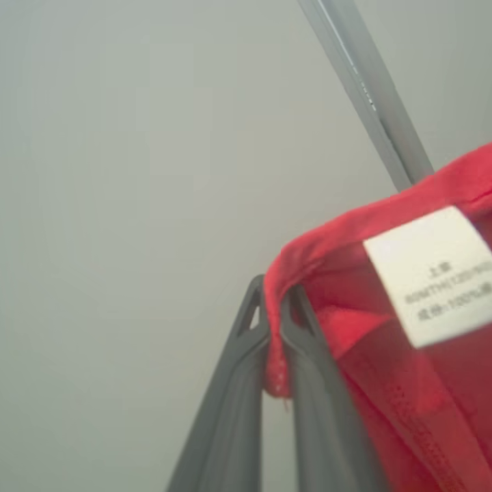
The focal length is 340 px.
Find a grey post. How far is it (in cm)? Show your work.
Position in the image: (363, 89)
Edges: (348, 96), (390, 74)
Size in the image = sqrt((390 - 348)**2 + (96 - 74)**2) = 47 px
Physical size ~ 7.4 cm
Depth = focal length * physical size / size in the image = 340 * 7.4 / 47 = 53.5 cm
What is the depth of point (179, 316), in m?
0.459
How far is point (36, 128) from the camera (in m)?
0.385
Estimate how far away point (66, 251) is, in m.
0.409
